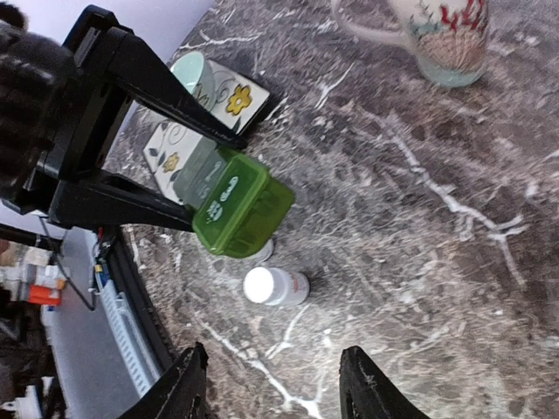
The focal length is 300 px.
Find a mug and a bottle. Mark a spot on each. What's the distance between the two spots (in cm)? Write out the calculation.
Mug: at (190, 69), depth ≈ 40.0 cm
Bottle: at (266, 285), depth ≈ 22.9 cm
Gap across the image ≈ 29.2 cm
Depth gap = 40.0 - 22.9 = 17.1 cm
Total distance = √(gap across the image² + depth gap²) = √(29.2² + 17.1²) = 33.8 cm
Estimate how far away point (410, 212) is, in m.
0.235
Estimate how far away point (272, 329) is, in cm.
28.0
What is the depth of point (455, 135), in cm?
22.5
